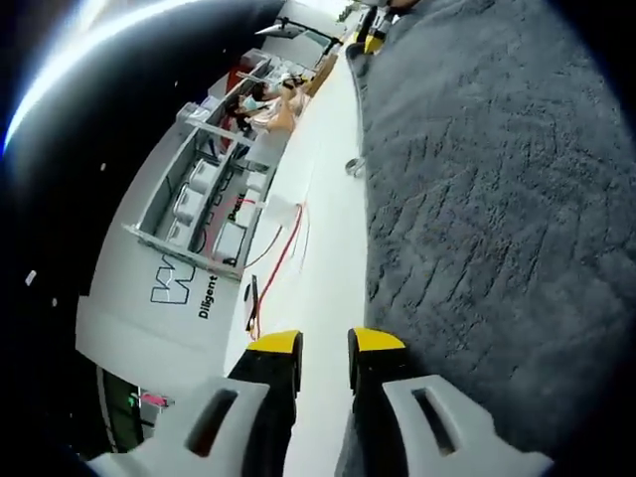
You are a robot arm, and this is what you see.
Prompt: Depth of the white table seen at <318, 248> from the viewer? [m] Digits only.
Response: 0.243

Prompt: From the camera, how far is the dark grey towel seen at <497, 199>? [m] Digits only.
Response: 0.071

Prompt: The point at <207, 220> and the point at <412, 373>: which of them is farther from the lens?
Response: point at <207, 220>

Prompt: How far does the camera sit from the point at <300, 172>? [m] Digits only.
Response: 0.499

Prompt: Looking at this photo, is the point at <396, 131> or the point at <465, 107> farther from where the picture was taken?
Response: point at <396, 131>

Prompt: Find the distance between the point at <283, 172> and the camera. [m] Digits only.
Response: 0.803

